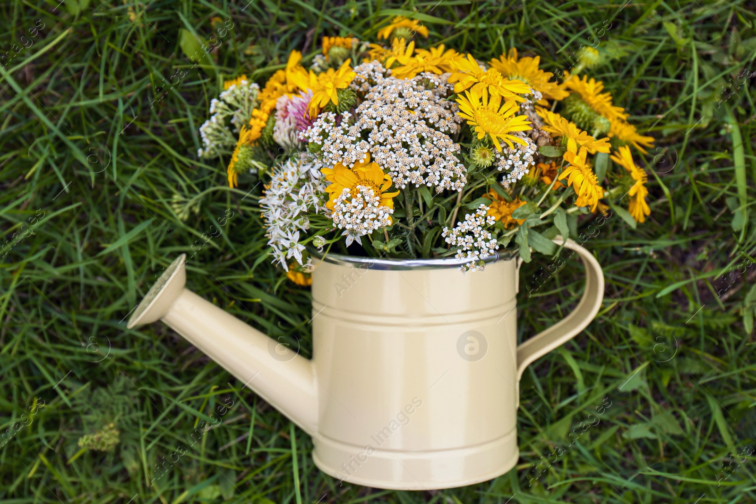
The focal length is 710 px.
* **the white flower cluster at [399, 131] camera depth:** 38 cm
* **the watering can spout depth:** 46 cm
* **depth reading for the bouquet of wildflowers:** 38 cm
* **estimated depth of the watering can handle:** 49 cm
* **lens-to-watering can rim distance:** 41 cm
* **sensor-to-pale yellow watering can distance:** 43 cm
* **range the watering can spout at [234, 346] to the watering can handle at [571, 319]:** 23 cm
